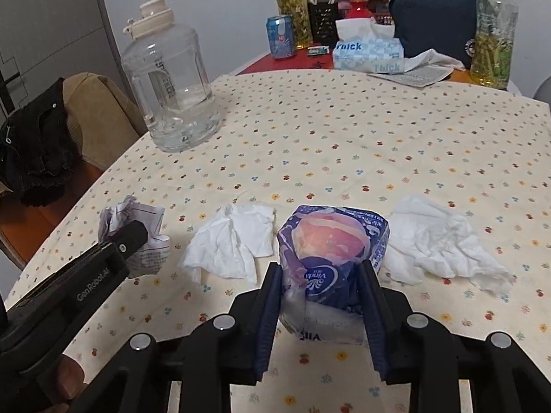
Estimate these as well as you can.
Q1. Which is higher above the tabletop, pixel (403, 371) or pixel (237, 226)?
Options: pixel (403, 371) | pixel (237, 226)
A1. pixel (403, 371)

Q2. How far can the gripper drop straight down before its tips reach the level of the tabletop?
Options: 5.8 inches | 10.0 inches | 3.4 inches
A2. 3.4 inches

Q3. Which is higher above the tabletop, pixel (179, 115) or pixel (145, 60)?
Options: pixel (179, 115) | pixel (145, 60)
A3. pixel (145, 60)

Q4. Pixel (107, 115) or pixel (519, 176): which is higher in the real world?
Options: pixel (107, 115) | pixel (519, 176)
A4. pixel (107, 115)

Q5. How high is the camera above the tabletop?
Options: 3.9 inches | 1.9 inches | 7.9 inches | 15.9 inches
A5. 7.9 inches

